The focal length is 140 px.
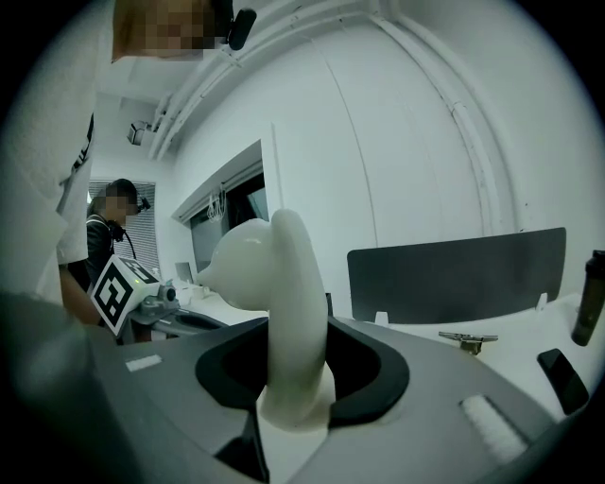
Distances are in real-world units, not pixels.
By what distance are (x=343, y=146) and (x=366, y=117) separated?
0.195 metres

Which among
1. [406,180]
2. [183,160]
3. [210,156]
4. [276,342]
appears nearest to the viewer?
[276,342]

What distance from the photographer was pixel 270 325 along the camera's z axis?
0.076 m

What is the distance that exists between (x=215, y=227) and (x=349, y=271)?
1635 millimetres

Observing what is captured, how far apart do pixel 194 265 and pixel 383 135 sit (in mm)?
2656

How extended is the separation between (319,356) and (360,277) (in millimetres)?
358

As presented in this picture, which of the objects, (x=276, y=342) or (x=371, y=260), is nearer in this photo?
(x=276, y=342)

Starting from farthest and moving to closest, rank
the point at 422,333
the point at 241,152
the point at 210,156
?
the point at 210,156 > the point at 241,152 > the point at 422,333

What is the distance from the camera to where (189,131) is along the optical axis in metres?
1.365

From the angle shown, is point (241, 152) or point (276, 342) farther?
point (241, 152)

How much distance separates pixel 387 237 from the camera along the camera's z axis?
553 mm

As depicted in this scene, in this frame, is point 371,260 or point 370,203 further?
point 370,203

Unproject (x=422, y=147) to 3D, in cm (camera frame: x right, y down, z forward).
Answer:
(50.6, -40.8, 43.2)

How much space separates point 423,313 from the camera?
0.997ft

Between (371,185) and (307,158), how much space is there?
0.350 meters

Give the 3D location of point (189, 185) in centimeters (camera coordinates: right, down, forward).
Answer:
(-128.2, -66.0, 130.1)

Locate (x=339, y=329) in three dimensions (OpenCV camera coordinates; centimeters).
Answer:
(2.1, 4.8, 7.2)

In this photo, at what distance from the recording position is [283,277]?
73 millimetres

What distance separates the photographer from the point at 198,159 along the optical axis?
3.929 feet

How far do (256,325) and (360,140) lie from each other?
767mm

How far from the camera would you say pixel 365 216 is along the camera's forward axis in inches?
23.06

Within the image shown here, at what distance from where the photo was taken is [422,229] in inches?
19.02

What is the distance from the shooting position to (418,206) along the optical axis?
0.480 metres
